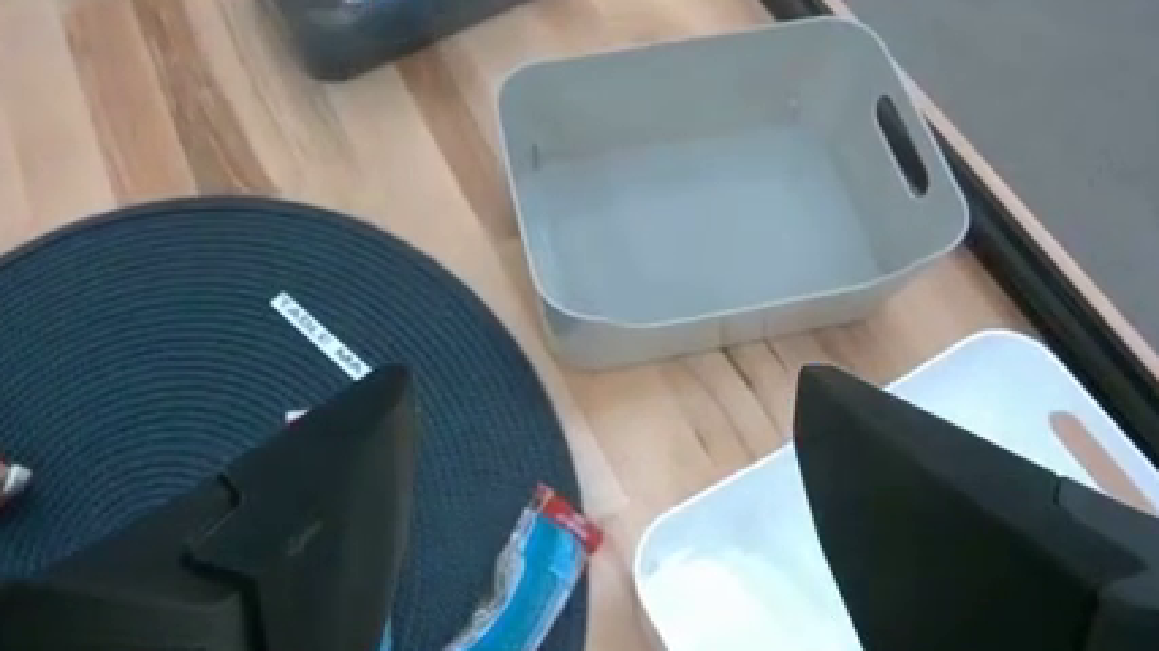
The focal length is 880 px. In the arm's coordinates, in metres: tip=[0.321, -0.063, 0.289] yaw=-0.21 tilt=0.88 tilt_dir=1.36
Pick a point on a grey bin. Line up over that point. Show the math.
Grey bin: at (734, 188)
Where the gripper would land: (549, 641)
Gap right in the image ≈ 0.102 m
Gap up in the image ≈ 0.227 m
Image right, in the arm's axes = (cos(yaw), sin(yaw)) = (cos(-0.21), sin(-0.21)) = (0.978, -0.208)
Image up, in the arm's axes = (-sin(yaw), cos(yaw)) = (0.208, 0.978)
Move = gap right × image right + gap up × image up = 0.102 × (0.978, -0.208) + 0.227 × (0.208, 0.978) = (0.147, 0.201) m
Goal = tip + move = (0.321, -0.063) + (0.147, 0.201) = (0.468, 0.138) m
Length of the move = √(0.147² + 0.201²) = 0.249 m
Lined up to begin with (within 0.02 m)? 0.249 ≥ 0.02, so no
